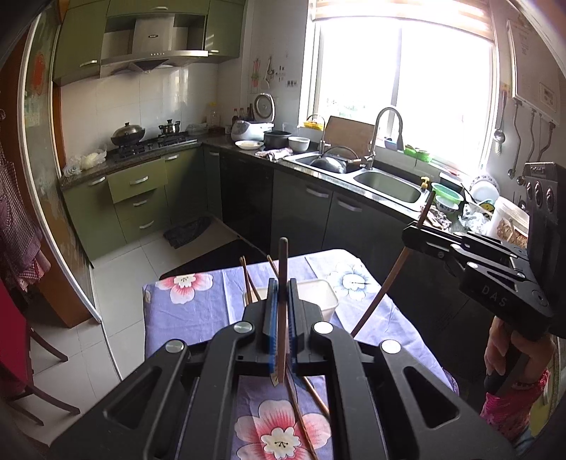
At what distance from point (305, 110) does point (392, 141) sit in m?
0.780

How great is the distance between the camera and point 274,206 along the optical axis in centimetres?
134.7

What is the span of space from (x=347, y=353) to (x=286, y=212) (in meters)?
1.231

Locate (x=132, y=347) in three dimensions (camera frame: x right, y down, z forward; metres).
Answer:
(-0.884, 0.683, 0.933)

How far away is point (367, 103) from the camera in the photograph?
128.3 cm

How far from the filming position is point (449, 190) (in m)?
0.892

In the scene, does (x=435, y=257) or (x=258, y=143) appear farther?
(x=258, y=143)

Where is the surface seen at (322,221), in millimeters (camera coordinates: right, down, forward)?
(211, -57, 1112)

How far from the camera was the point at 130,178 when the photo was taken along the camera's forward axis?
126.0 cm

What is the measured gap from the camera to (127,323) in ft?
3.453

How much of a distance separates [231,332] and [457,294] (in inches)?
40.42

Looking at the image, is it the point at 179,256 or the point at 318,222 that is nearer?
the point at 318,222

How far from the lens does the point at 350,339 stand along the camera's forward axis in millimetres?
71

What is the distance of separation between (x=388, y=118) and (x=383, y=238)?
0.886m

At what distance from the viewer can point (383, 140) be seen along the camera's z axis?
1238 mm

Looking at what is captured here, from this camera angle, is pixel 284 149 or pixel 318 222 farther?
pixel 284 149

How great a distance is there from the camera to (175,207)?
1.769m

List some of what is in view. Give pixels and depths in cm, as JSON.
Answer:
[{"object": "tabletop", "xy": [198, 311], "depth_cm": 45.6}]
